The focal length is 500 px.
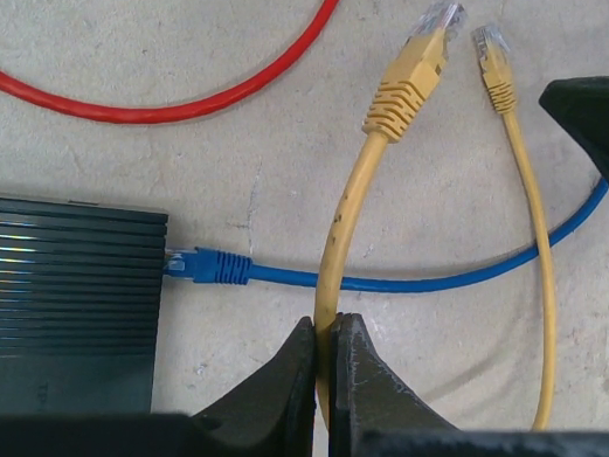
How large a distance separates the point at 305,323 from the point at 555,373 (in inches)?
8.49

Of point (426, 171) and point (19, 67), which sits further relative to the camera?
point (426, 171)

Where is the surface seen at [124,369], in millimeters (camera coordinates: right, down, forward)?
(-62, 49, 180)

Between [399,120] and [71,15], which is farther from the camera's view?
[71,15]

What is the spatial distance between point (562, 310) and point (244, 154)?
20.3cm

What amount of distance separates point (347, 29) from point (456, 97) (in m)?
0.06

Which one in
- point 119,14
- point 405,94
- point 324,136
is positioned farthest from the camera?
point 324,136

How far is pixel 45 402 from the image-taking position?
173mm

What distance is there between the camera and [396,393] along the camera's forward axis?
8.6cm

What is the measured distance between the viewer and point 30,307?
0.17m

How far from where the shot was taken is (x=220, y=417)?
77mm

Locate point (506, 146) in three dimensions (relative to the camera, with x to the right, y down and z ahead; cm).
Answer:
(10.8, -4.4, 25.7)

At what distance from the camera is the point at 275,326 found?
22.3 centimetres

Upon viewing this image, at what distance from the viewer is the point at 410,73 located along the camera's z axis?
127mm

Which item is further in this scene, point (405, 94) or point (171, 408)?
point (171, 408)

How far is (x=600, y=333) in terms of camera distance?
28.9 centimetres

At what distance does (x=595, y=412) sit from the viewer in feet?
0.96

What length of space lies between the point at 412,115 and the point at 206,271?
0.10 metres

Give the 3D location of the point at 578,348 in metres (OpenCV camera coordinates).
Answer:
(0.165, 0.073, 0.284)

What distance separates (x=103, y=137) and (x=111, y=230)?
0.04 metres

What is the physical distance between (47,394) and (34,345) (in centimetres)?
1.7

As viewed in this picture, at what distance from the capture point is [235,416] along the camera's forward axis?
0.251 feet

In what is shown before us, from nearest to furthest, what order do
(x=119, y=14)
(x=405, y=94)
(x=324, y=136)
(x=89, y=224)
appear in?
(x=405, y=94), (x=89, y=224), (x=119, y=14), (x=324, y=136)
